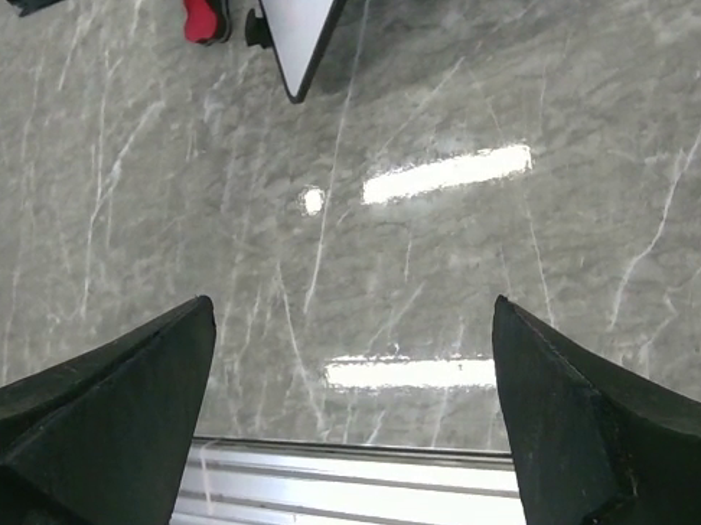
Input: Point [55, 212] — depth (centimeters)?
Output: 63.0
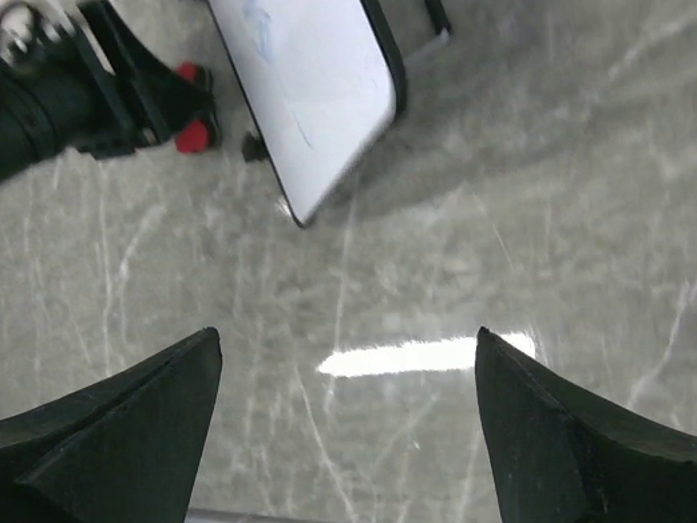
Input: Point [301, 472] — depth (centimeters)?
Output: 46.9
